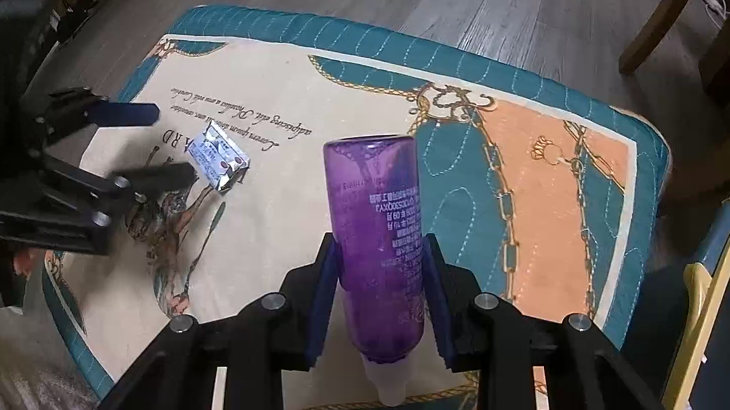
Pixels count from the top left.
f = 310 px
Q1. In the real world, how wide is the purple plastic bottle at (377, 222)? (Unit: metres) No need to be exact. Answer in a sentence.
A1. To grasp the purple plastic bottle at (377, 222), the gripper must open about 0.03 m.

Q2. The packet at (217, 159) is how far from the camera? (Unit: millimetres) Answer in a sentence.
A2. The packet at (217, 159) appears at a camera distance of 191 mm.

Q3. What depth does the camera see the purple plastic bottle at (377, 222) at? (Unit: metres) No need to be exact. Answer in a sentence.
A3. The estimated depth of the purple plastic bottle at (377, 222) from the camera is 0.10 m.

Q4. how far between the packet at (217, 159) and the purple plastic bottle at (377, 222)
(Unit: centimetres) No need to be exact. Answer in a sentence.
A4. A straight line from the packet at (217, 159) to the purple plastic bottle at (377, 222) would be 15 cm long.

